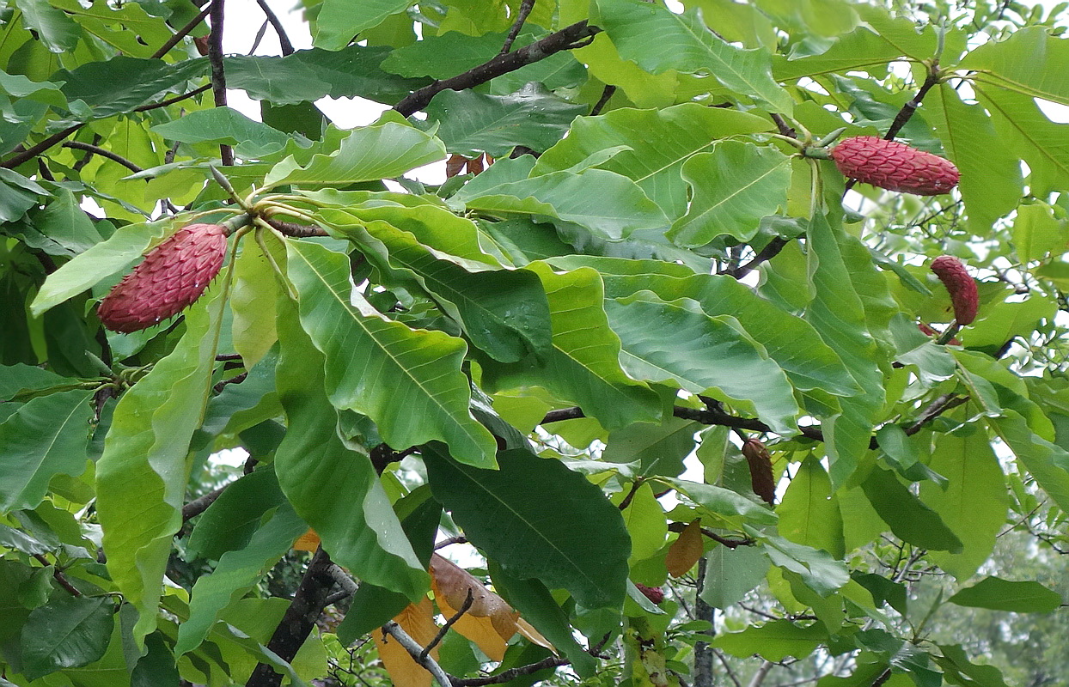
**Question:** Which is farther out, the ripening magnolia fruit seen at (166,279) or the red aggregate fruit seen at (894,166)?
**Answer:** The red aggregate fruit

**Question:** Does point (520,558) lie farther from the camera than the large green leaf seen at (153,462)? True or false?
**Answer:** True

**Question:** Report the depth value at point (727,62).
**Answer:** Approx. 1050 millimeters

